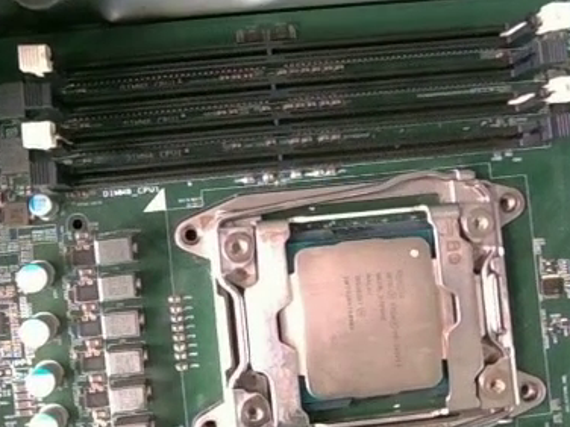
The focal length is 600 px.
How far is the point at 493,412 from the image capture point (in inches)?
7.05

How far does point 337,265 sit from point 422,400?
0.152 ft

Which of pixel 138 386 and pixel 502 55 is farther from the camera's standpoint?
pixel 502 55

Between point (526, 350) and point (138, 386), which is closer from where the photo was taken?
point (138, 386)

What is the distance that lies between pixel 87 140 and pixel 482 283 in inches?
4.73

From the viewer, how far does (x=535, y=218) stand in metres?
0.19

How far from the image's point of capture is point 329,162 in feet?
0.58

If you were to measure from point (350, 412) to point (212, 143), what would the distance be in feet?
0.28

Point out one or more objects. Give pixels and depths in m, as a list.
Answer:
- cpu cover [255, 305]: 0.167 m

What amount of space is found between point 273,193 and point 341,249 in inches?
0.99

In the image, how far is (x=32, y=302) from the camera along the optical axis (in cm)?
16.5

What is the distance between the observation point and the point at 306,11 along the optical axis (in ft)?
0.59

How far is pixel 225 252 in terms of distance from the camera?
0.545ft

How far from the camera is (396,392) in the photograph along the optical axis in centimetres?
17.1

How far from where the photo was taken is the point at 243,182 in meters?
0.17

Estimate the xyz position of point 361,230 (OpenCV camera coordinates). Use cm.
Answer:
(2.1, 0.5, 17.4)

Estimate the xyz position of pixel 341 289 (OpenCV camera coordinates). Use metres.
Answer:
(0.015, 0.021, 0.169)
